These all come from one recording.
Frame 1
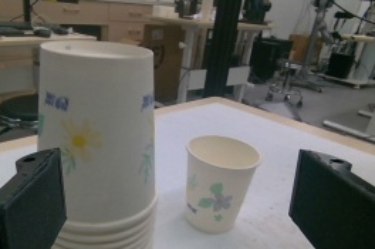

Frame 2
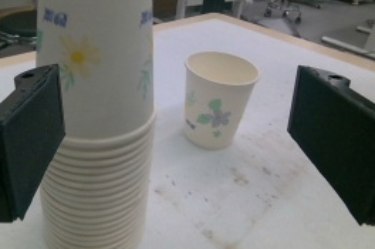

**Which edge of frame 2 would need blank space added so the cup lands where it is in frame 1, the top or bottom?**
top

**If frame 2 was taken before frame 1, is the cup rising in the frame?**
no

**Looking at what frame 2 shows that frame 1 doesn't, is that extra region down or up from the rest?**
down

